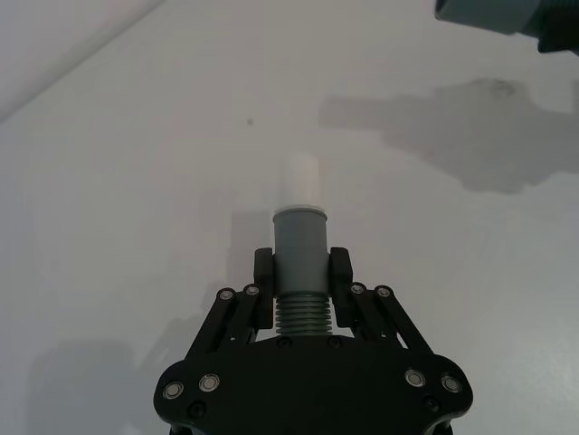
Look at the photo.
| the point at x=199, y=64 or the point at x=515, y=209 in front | point at x=515, y=209 |
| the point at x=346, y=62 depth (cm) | 28 |
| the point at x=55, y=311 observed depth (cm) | 20 |
